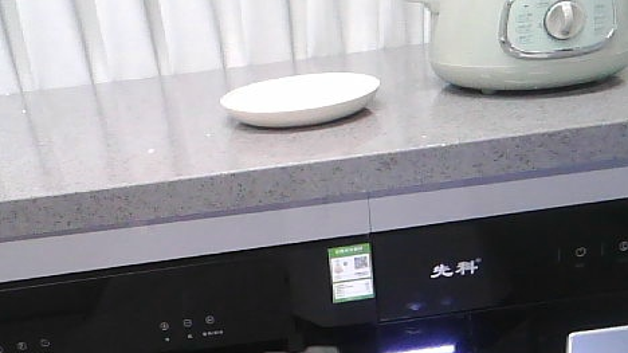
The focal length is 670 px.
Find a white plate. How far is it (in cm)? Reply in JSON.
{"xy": [303, 95], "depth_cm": 86.7}
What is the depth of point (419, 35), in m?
1.238
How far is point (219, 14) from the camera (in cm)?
121.3
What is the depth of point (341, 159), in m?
0.645
